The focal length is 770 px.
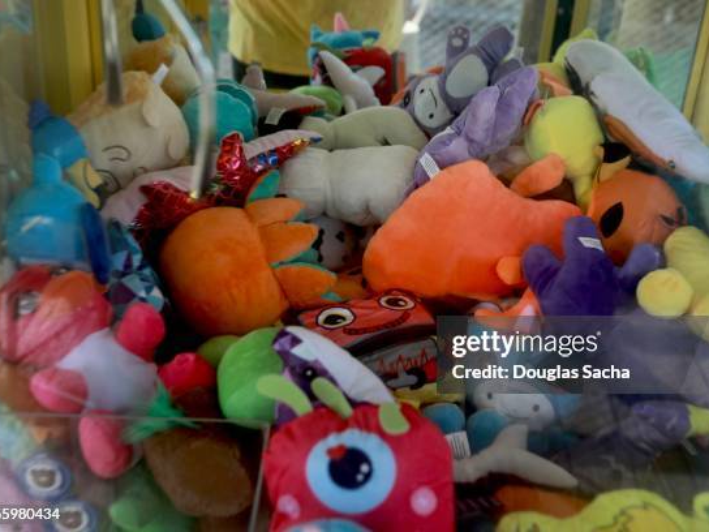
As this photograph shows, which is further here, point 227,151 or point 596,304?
point 227,151

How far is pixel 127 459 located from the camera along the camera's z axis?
2.22ft

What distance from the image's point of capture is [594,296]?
81 centimetres

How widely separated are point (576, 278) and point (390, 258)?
0.23 m

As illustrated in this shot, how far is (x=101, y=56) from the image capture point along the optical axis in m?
0.98

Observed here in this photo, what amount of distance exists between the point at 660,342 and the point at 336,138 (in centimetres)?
58

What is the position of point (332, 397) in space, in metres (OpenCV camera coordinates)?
(-0.02, 0.12, 0.68)

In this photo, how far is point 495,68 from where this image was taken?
3.64 ft

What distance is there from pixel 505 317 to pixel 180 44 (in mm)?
640

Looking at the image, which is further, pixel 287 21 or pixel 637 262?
pixel 287 21

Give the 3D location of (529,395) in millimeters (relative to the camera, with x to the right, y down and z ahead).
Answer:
(182, 135, 793)

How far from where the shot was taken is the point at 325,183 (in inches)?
40.8

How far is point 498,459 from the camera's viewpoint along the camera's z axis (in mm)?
716

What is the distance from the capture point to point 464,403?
0.81 meters

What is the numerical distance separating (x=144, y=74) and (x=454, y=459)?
624mm

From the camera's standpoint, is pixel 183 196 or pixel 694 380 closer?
pixel 694 380

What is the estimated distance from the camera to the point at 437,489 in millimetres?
635

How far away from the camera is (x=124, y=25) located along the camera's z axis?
1141 millimetres

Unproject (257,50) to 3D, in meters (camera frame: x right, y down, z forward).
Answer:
(-0.24, -0.53, 1.90)

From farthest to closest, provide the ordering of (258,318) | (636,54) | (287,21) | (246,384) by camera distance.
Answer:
(287,21), (636,54), (258,318), (246,384)

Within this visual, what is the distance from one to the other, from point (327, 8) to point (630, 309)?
49.8 inches

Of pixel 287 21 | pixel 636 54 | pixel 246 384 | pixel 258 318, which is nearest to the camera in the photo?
pixel 246 384

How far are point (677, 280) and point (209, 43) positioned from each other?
133cm
